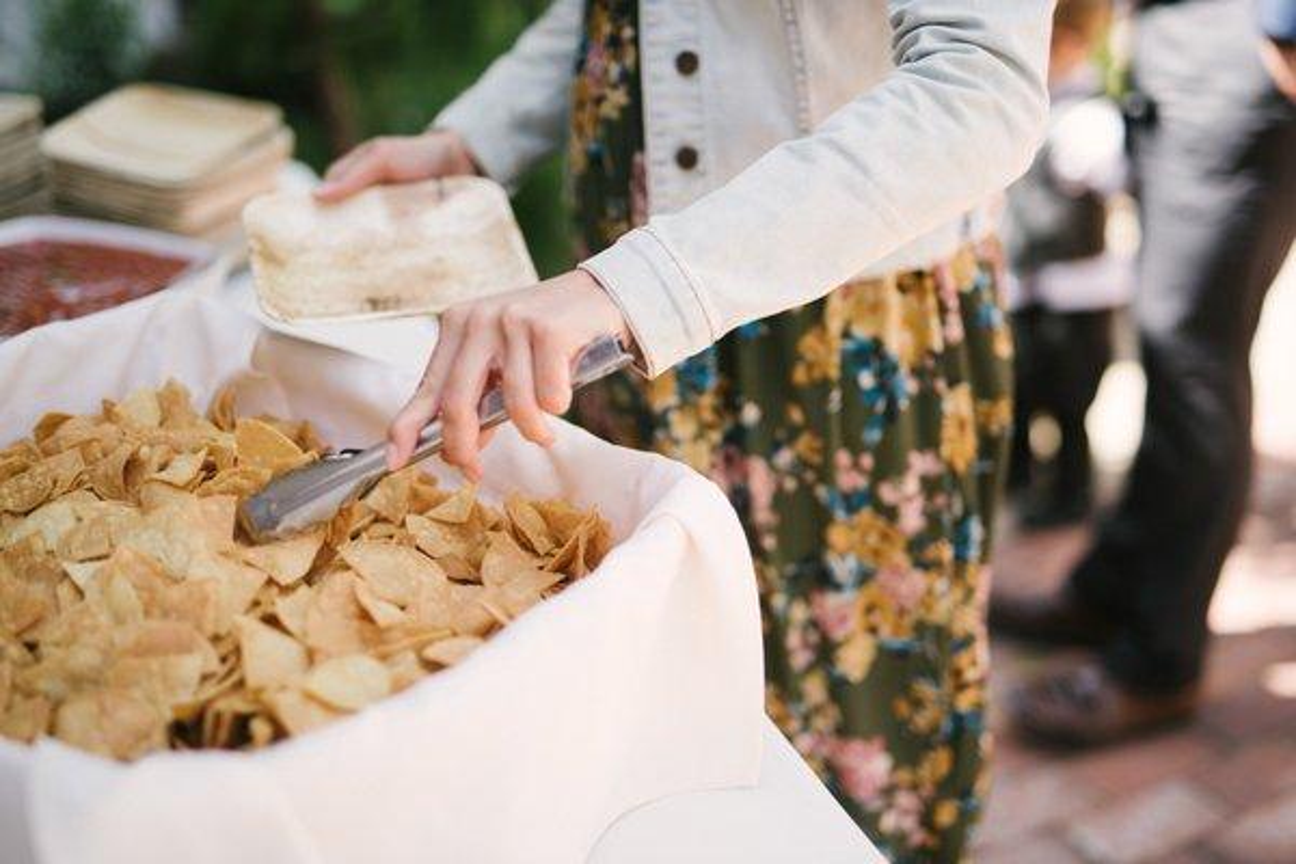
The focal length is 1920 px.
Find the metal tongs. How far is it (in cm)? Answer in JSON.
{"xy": [370, 463], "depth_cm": 110.5}
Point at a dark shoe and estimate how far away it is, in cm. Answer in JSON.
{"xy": [1094, 707], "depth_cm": 222.1}
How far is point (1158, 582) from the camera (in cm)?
220.5
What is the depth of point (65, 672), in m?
1.015
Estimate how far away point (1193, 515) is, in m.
2.180
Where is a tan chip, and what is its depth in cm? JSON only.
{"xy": [392, 569], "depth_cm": 109.3}
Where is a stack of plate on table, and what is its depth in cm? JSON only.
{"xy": [167, 158], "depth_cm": 189.1}
